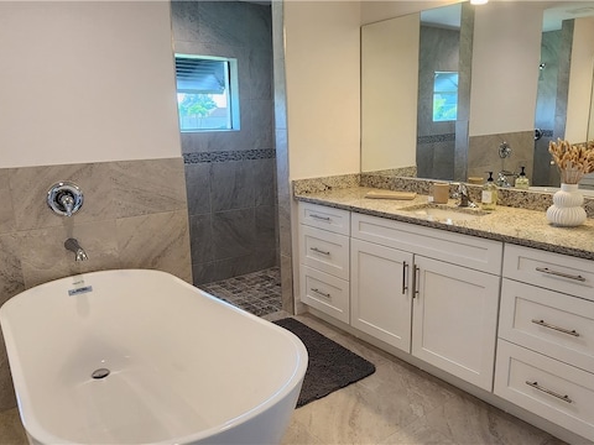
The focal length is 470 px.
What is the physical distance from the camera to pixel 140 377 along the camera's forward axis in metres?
2.28

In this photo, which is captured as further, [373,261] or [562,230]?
[373,261]

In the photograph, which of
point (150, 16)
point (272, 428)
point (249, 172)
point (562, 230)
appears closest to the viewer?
point (272, 428)

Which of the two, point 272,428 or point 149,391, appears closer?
point 272,428

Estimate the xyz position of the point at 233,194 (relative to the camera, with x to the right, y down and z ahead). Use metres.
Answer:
(-0.55, -0.24, 4.08)

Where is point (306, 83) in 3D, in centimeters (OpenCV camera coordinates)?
(6, -91, 304)

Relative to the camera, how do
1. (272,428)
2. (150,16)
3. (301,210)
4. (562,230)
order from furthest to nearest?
(301,210)
(150,16)
(562,230)
(272,428)

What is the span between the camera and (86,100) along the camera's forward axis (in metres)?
2.35

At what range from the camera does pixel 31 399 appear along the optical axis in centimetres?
146

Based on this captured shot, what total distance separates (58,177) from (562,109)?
100.0 inches

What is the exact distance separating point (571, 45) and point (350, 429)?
2146mm

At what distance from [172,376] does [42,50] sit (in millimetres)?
1644

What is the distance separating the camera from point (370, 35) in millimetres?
3214

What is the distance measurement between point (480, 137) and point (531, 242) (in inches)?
42.5

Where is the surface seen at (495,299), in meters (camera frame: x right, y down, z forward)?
(0.87, 0.34, 2.02)

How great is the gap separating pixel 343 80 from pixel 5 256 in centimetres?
227

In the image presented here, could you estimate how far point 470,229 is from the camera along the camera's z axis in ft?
6.78

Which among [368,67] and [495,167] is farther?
[368,67]

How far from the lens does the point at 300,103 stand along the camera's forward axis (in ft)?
9.97

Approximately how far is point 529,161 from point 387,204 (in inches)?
31.2

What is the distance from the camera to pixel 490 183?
8.58 feet

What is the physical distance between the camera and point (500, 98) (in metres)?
2.64

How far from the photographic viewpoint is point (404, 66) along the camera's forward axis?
3.15 meters
